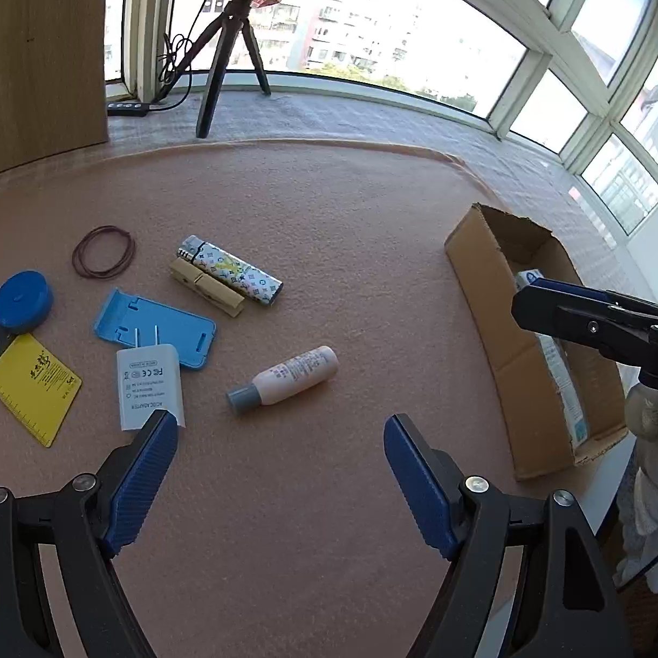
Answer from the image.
Q1. Would the right arm have the shorter reach to the cardboard box at pixel (493,242), if arms stood at the photo's left and right edges?
A1. yes

Q2. Which is nearer to bumping into the bottom border of the picture: the patterned tube or the grey cap at pixel (245,398)?
A2. the grey cap

Q3. Taking the top-left corner as the origin, which would have the maximum y pixel coordinate, the grey cap at pixel (245,398) or the patterned tube?
A3. the grey cap

Q4. Would panning the wrist camera slightly right bring the cardboard box at pixel (493,242) nearer the image centre?
A4. yes

